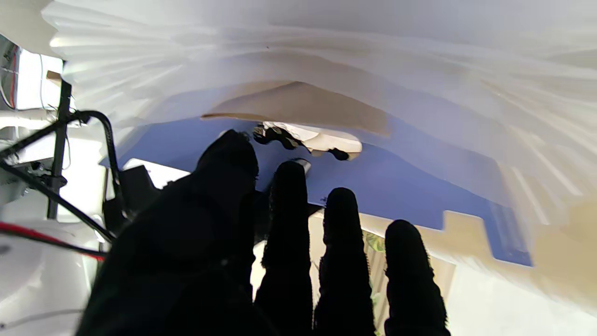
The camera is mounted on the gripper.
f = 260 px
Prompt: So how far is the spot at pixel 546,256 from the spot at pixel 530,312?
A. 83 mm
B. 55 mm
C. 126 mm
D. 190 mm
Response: A. 83 mm

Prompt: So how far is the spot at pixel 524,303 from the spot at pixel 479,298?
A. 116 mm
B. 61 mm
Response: B. 61 mm

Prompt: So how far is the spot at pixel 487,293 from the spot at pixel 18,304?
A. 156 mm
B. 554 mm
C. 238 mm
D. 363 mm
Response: B. 554 mm

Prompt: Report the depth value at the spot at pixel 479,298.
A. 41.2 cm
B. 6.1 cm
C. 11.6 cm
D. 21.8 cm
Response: A. 41.2 cm

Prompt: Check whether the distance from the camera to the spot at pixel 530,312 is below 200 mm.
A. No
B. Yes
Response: A. No

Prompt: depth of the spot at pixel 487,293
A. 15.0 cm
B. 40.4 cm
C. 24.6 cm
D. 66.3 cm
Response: B. 40.4 cm

